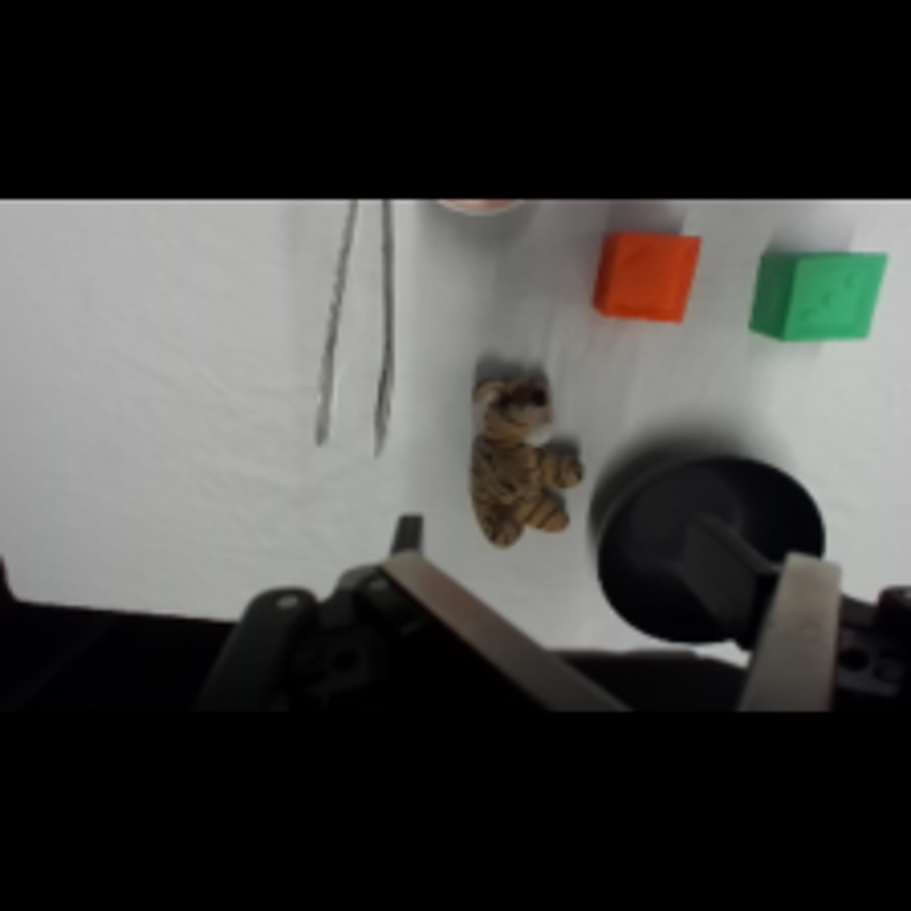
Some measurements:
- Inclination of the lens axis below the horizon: 70°
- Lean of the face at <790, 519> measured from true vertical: 34°
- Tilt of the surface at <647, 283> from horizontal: 0°
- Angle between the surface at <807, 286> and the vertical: 89°
